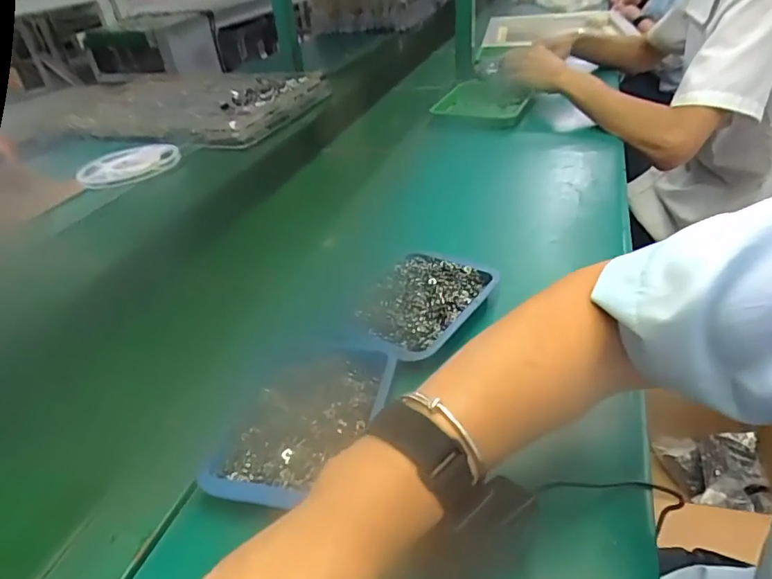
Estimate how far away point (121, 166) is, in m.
0.909
